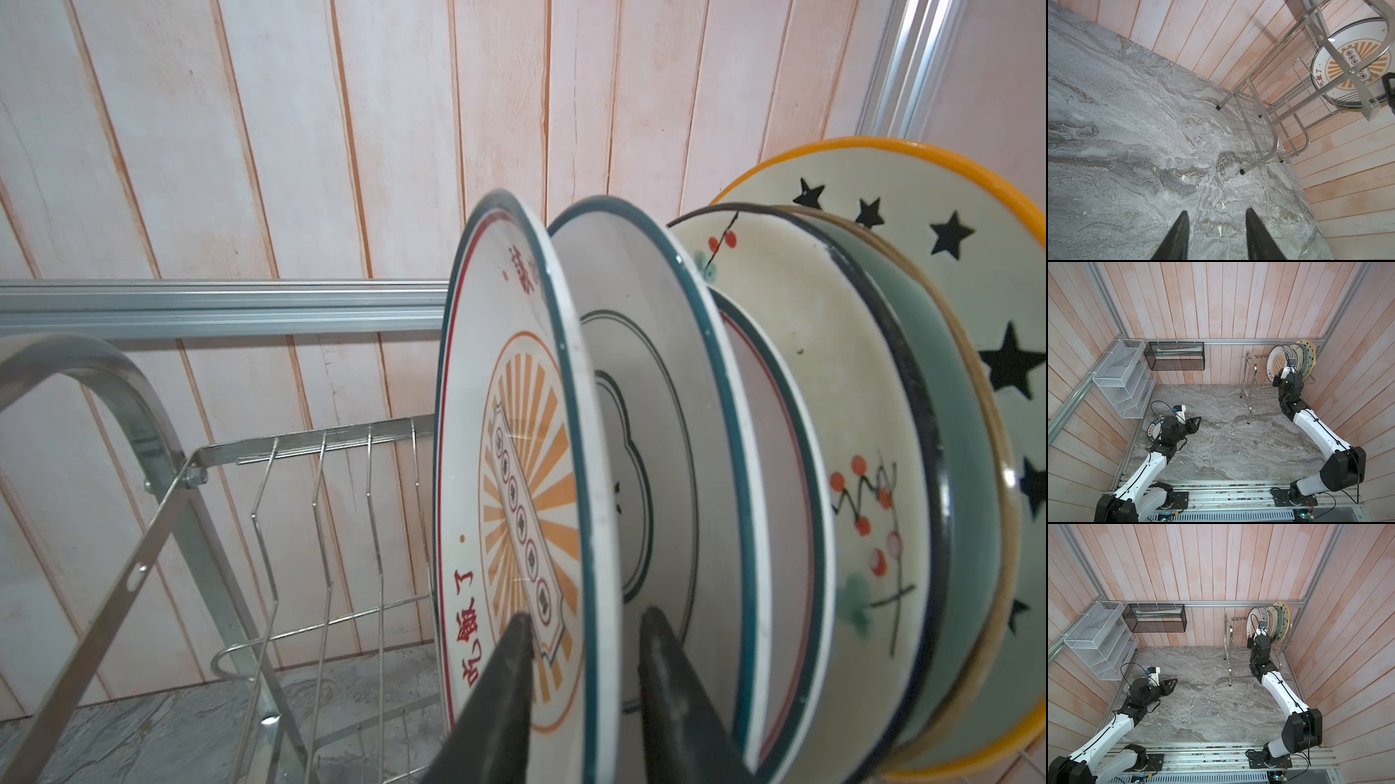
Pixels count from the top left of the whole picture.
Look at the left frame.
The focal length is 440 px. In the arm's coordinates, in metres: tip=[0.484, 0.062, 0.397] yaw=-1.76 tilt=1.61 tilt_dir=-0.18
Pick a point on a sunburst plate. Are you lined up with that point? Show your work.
Sunburst plate: at (525, 475)
Spot straight below the gripper: (579, 634)
Error right in the picture ~ -0.020 m
Error up in the picture ~ 0.062 m
Picture right, in the arm's axes = (cos(yaw), sin(yaw)) = (cos(-1.76), sin(-1.76)) = (-0.188, -0.982)
Picture up, in the arm's axes = (-sin(yaw), cos(yaw)) = (0.982, -0.188)
Move = error right * picture right + error up * picture up = -0.020 * (-0.188, -0.982) + 0.062 * (0.982, -0.188) = (0.065, 0.008) m
New position = tip + move = (0.484, 0.062) + (0.065, 0.008) = (0.549, 0.070) m
Distance to move = sqrt(0.065**2 + 0.008**2) = 0.065 m
Lined up (within 0.02 m)? 0.065 >= 0.02, so no
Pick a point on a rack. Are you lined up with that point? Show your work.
Rack: at (70, 357)
Spot straight below the gripper: (579, 634)
Error right in the picture ~ -0.180 m
Error up in the picture ~ 0.080 m
Picture right, in the arm's axes = (cos(yaw), sin(yaw)) = (cos(-1.76), sin(-1.76)) = (-0.188, -0.982)
Picture up, in the arm's axes = (-sin(yaw), cos(yaw)) = (0.982, -0.188)
Move = error right * picture right + error up * picture up = -0.180 * (-0.188, -0.982) + 0.080 * (0.982, -0.188) = (0.112, 0.162) m
New position = tip + move = (0.484, 0.062) + (0.112, 0.162) = (0.596, 0.224) m
Distance to move = sqrt(0.112**2 + 0.162**2) = 0.197 m
Lined up (within 0.02 m)? 0.197 >= 0.02, so no
